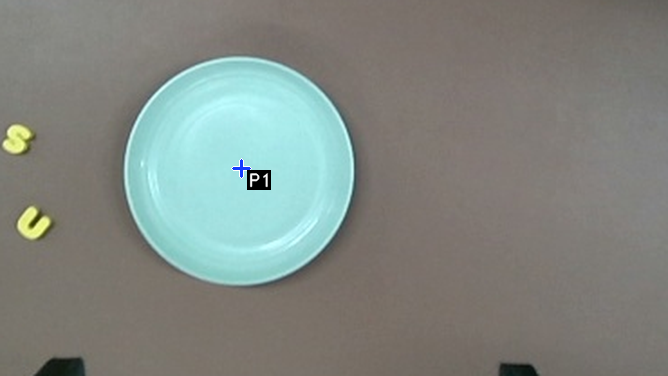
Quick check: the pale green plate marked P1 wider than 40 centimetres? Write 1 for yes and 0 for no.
0
